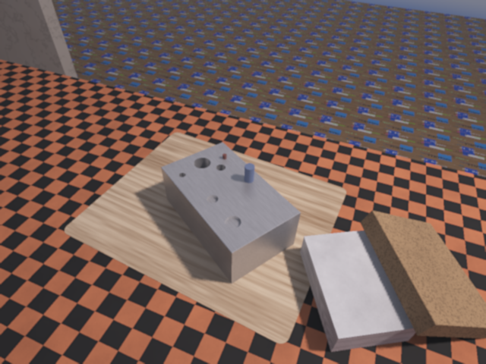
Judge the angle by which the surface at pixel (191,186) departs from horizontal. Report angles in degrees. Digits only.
0
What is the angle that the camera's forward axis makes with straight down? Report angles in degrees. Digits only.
46
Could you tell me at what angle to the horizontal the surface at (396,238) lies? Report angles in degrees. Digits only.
22
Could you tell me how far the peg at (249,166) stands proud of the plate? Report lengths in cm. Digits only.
2
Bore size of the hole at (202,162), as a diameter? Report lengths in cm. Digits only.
2
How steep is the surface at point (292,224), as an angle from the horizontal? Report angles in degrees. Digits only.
90
